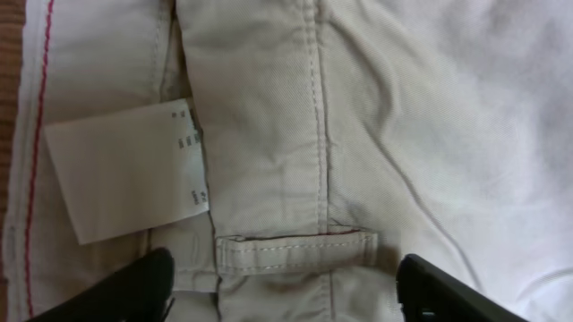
Q: distance camera the white label at pixel x=126, y=170
Use centimetres.
A: 8.9 cm
Q: distance left right from fingers to the white label at pixel x=126, y=170? Use centimetres.
A: left by 4.9 cm
Q: From the hand camera, give the white label at pixel x=126, y=170's vertical offset from the gripper centerline. Use centimetres.
A: up by 3.1 cm
